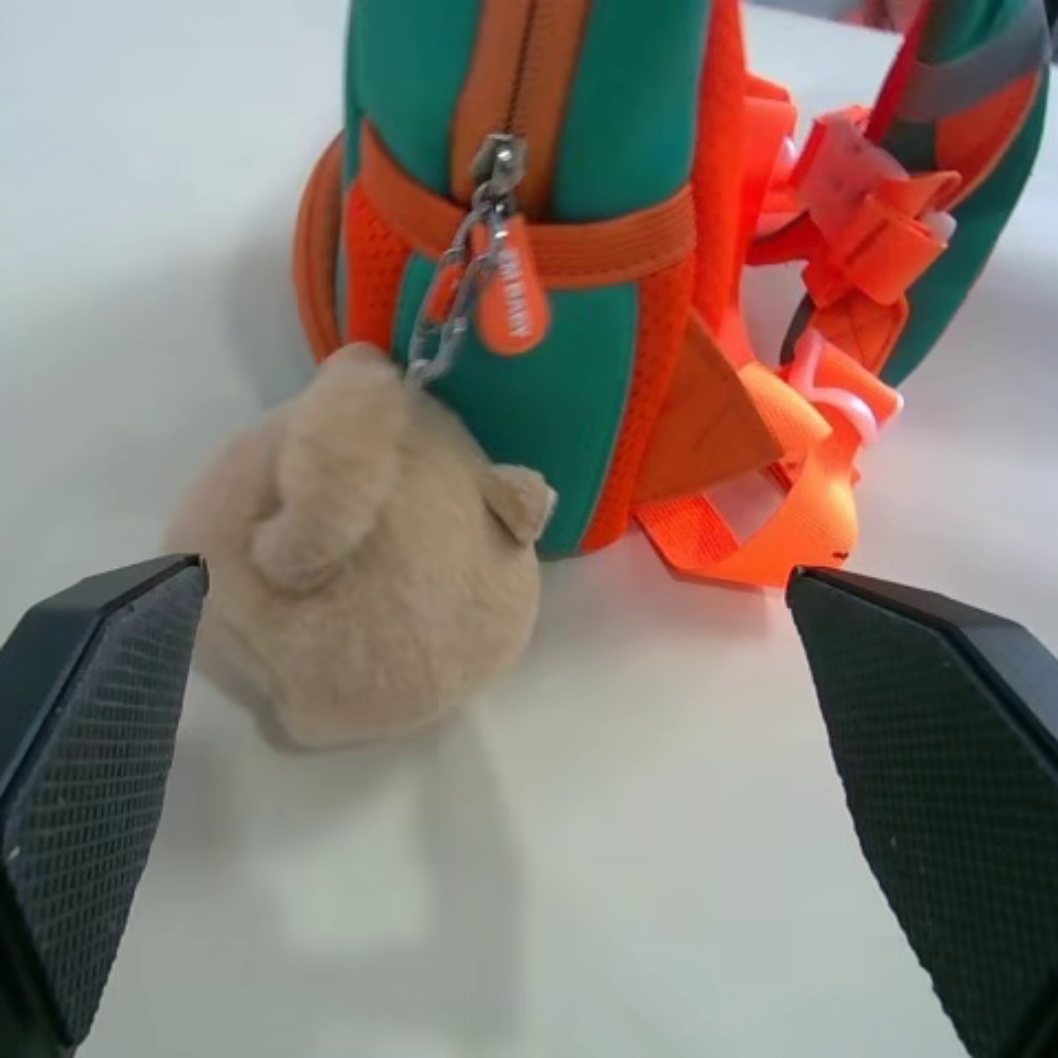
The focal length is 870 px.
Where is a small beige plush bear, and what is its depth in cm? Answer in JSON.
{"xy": [362, 538], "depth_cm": 14.9}
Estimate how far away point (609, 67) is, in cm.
13.4
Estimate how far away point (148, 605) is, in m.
0.09
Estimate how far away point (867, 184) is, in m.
0.21
